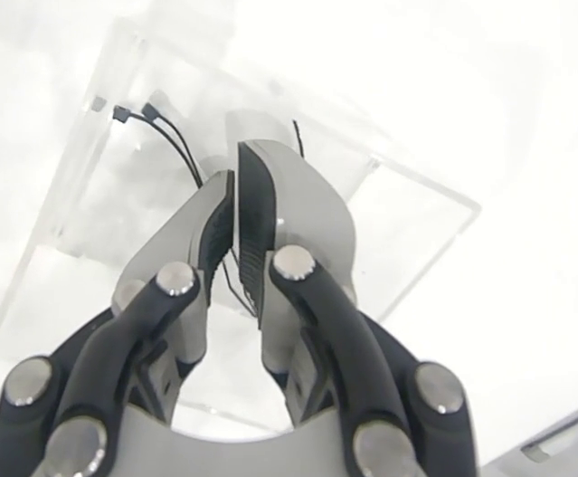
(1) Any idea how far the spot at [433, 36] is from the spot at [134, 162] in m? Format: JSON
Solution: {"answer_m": 0.102}
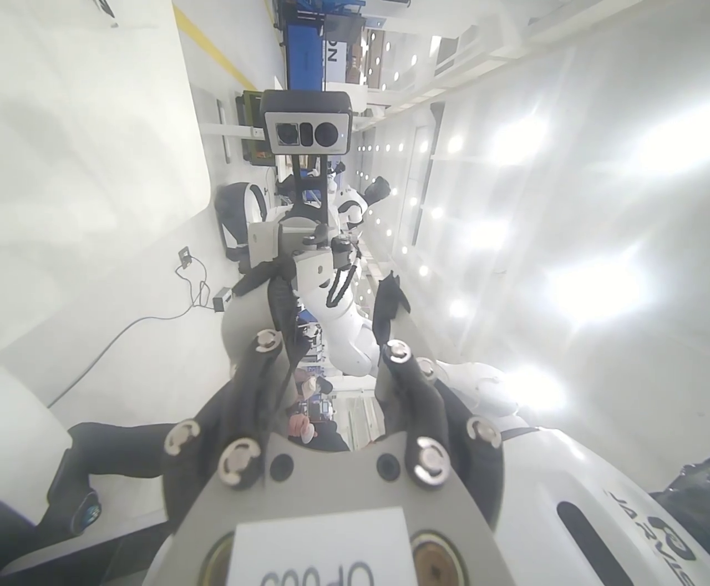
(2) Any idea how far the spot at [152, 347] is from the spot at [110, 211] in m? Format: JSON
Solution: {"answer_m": 1.377}
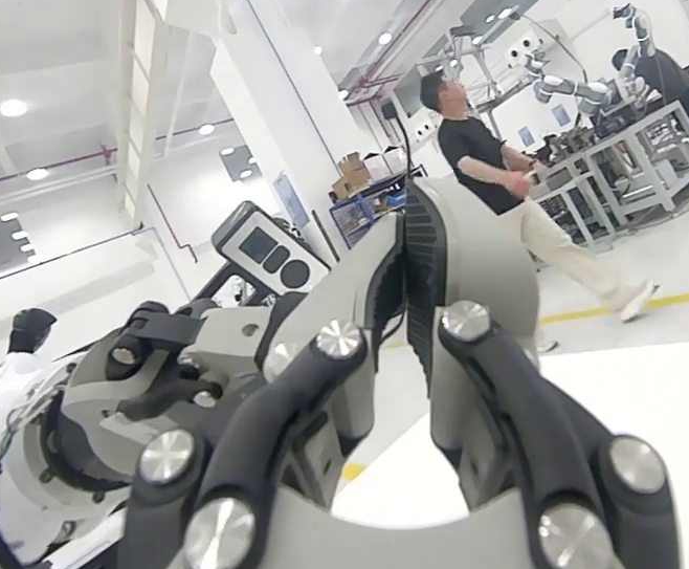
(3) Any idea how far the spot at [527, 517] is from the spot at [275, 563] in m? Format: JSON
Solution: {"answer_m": 0.032}
